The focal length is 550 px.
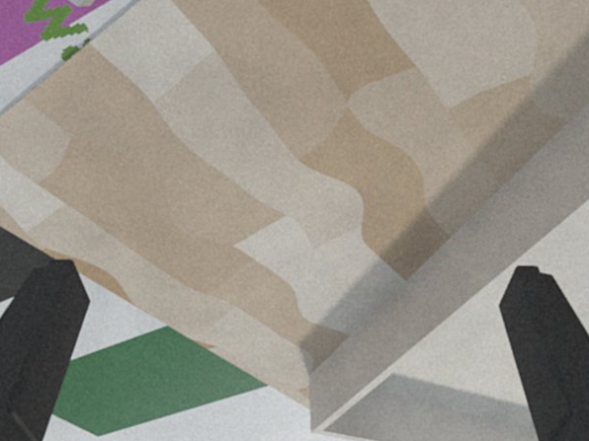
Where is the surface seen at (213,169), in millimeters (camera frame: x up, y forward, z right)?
(15, 161, -23)

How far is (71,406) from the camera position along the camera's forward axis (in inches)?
10.48

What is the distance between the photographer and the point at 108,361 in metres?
0.238

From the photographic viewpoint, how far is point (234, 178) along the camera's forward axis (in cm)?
16.4

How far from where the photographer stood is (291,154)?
15.8 centimetres

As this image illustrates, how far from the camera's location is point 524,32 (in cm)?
13.1

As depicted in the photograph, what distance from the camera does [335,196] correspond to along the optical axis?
170 mm

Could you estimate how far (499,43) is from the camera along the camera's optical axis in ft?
0.438

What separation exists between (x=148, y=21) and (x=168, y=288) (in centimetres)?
10.1

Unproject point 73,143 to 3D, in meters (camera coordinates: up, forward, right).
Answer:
(0.021, 0.154, -0.060)

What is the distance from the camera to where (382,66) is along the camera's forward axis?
0.453ft

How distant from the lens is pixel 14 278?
0.197 meters

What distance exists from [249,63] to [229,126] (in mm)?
20

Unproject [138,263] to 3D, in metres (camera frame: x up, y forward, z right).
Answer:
(-0.015, 0.191, -0.053)

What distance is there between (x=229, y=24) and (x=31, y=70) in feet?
0.169
